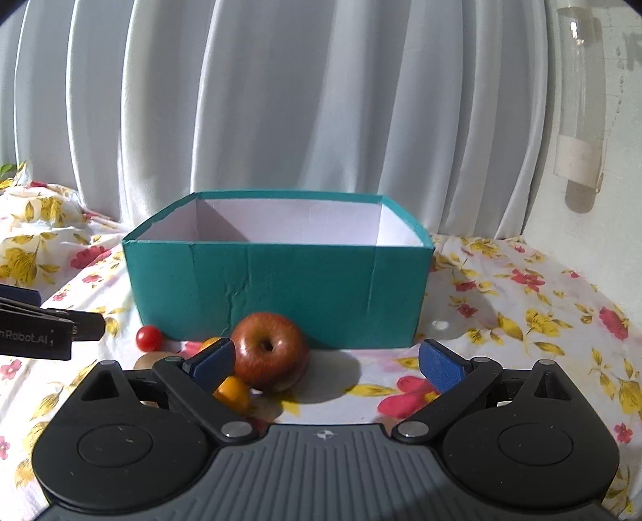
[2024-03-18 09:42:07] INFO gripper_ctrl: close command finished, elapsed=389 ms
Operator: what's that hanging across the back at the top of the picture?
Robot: a pale grey-white curtain
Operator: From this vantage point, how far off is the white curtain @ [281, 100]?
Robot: around 45.5 cm
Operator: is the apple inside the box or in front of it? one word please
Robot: front
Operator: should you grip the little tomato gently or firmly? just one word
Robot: gently
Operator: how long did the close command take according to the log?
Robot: 389 ms
